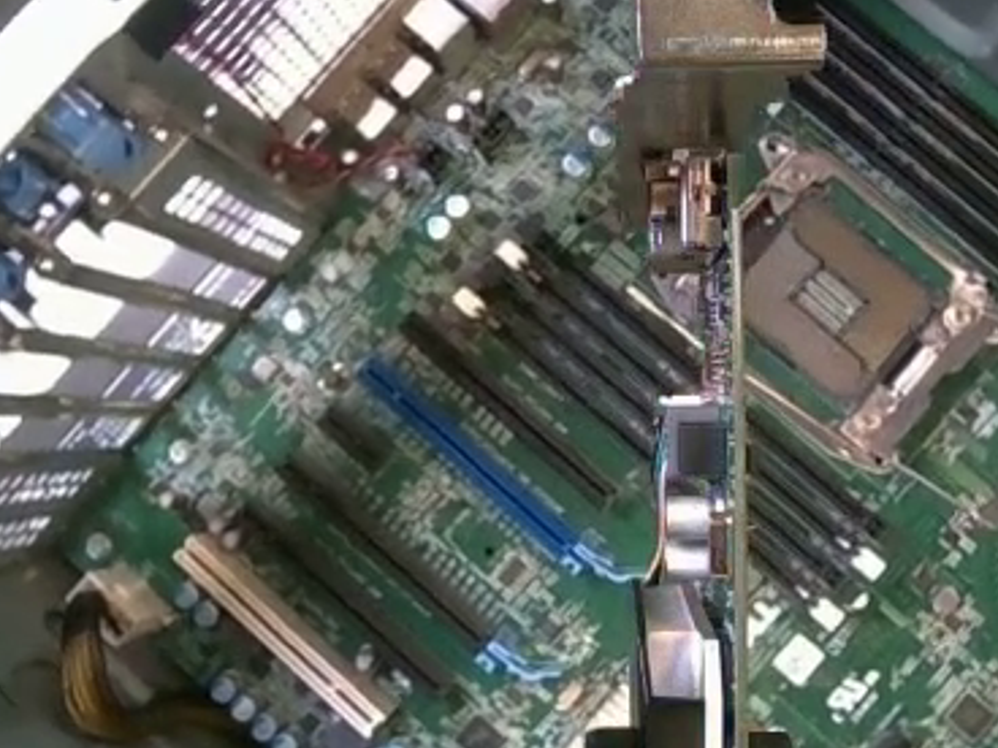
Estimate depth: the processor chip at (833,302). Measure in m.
0.348 m.
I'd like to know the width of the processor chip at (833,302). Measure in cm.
5.7 cm.
